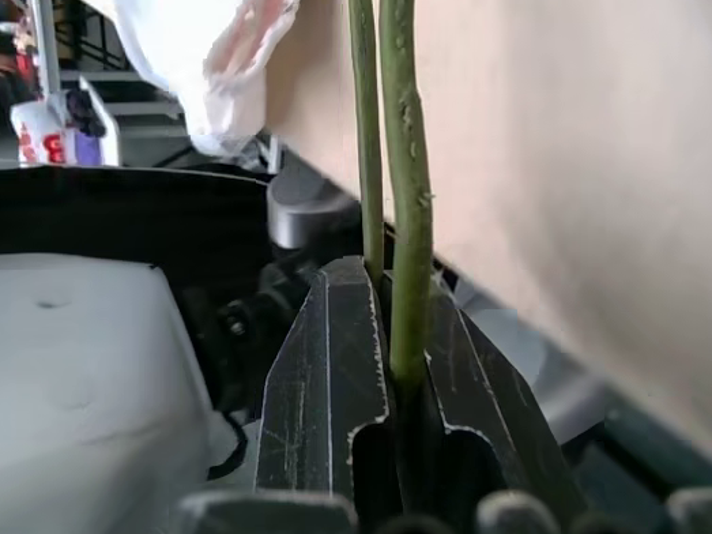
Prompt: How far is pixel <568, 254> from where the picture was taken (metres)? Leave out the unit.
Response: 0.12

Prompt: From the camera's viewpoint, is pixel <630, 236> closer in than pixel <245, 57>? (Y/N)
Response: Y

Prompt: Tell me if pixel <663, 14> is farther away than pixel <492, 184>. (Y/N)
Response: N

